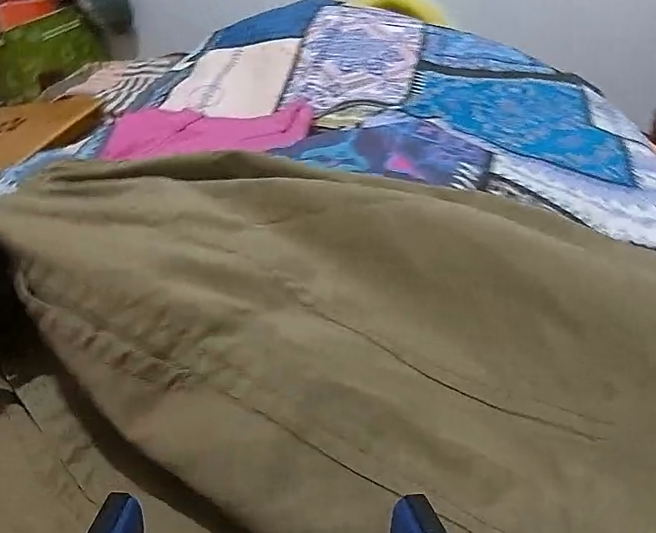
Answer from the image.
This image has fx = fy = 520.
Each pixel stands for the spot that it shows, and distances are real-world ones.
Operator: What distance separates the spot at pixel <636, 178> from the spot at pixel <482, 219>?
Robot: approximately 35.6 centimeters
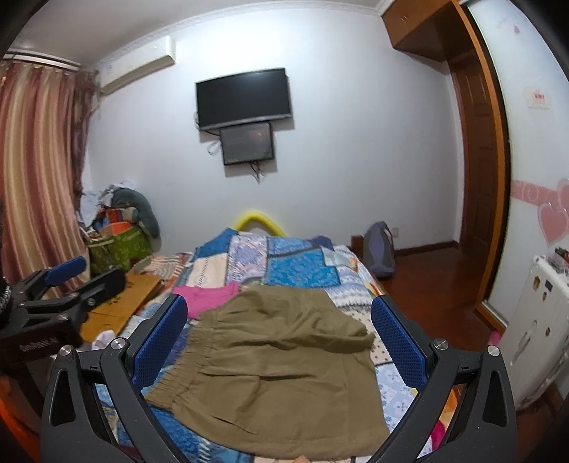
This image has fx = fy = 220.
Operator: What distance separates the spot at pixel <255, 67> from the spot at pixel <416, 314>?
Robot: approximately 219.4 centimeters
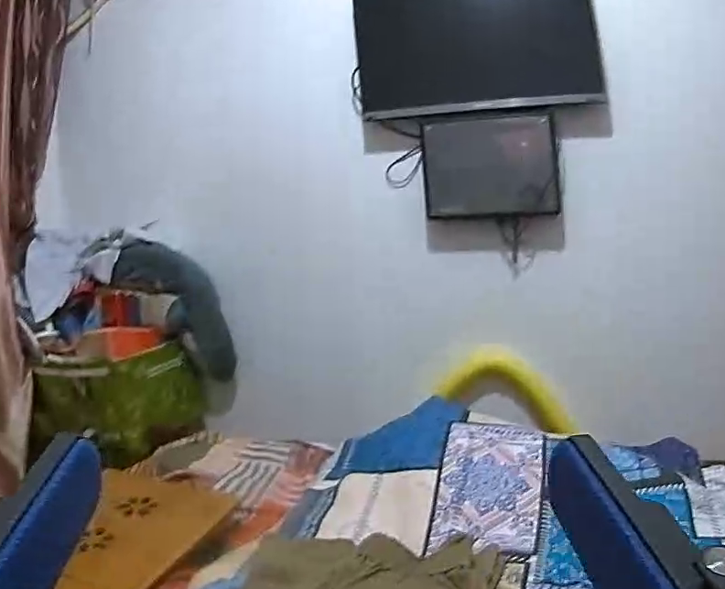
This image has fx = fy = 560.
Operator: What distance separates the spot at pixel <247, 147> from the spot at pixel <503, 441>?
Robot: approximately 137.1 centimeters
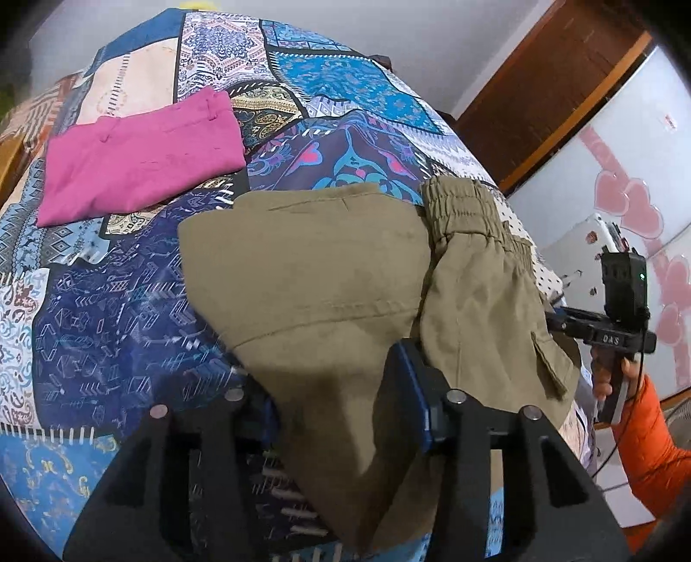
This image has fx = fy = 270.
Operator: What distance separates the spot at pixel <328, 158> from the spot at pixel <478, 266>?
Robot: approximately 13.1 centimeters
